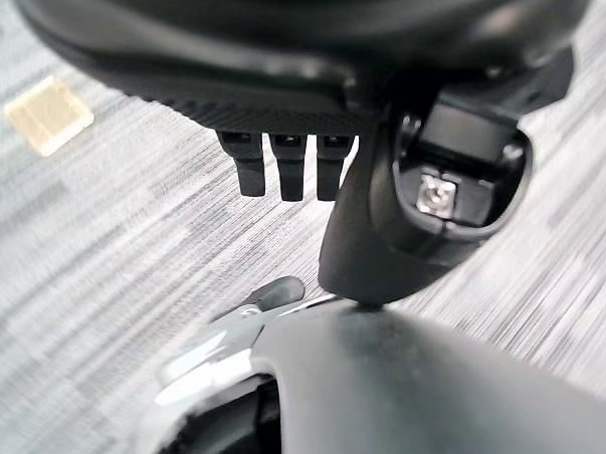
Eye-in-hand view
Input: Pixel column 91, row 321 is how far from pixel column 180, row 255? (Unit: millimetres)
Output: 182
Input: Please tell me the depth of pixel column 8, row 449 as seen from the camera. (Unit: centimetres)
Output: 51.2
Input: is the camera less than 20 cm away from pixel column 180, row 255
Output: No
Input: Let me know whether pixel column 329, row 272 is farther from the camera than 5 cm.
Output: Yes
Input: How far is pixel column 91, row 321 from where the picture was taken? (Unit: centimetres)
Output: 55.3
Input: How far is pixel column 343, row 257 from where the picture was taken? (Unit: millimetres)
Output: 87
